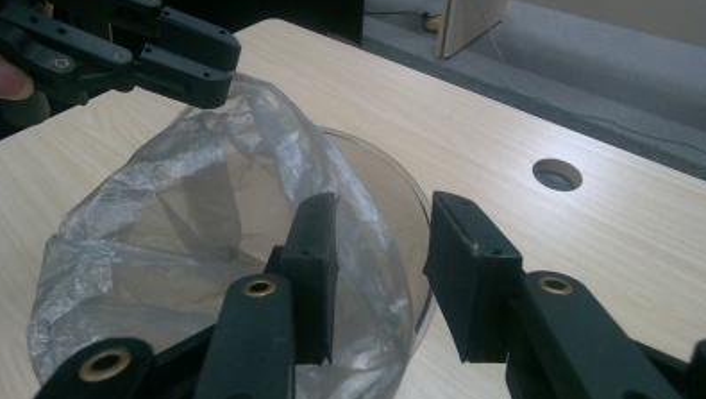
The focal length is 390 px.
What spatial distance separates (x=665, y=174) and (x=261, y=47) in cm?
56.7

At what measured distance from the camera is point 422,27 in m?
2.09

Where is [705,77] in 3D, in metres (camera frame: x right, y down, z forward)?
(1.559, -0.539, 1.725)

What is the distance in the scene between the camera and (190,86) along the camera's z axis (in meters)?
0.18

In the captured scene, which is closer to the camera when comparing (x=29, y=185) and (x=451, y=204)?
(x=451, y=204)

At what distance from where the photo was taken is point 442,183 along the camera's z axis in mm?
411

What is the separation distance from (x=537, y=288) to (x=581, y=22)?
2570 millimetres

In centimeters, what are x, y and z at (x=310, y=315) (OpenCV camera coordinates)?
(-0.8, 2.2, 7.3)

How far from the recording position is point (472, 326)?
0.08 m

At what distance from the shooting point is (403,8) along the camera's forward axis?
2.23m

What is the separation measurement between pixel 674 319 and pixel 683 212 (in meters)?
0.13

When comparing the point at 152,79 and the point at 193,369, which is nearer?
the point at 193,369

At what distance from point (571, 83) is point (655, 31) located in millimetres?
414

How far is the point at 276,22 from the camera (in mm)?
684

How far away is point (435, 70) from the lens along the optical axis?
5.910 feet

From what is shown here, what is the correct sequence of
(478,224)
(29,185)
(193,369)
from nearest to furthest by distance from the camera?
1. (193,369)
2. (478,224)
3. (29,185)

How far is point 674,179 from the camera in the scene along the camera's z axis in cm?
40.8

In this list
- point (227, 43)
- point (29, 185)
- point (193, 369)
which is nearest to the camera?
point (193, 369)

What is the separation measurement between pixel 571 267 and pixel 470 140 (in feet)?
0.60

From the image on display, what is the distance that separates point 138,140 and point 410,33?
6.127ft

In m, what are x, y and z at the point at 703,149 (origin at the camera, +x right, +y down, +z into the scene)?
(1.272, -0.182, 1.416)

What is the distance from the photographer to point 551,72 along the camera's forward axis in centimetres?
178.1

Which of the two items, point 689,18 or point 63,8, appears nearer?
point 63,8
